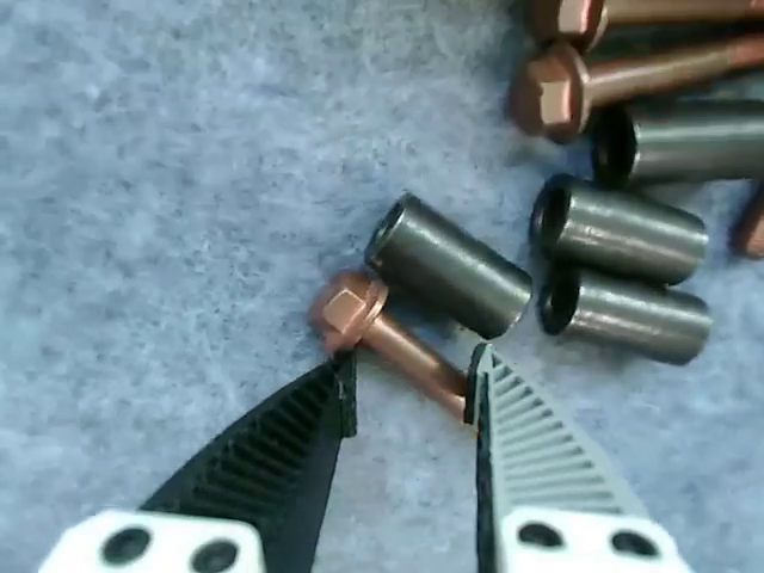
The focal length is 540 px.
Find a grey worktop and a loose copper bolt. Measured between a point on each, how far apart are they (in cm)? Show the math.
Grey worktop: pixel (143, 180), depth: about 10.5 cm
Loose copper bolt: pixel (384, 337), depth: about 11.4 cm
Difference across the image: about 5.6 cm
Depth difference = 11.4 - 10.5 = 0.9 cm
Distance = sqrt(difference across the image^2 + depth difference^2) = sqrt(5.6^2 + 0.9^2) = 5.7 cm
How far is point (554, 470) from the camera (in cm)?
8.7
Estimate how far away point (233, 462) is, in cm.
9.0
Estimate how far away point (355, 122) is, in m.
0.11
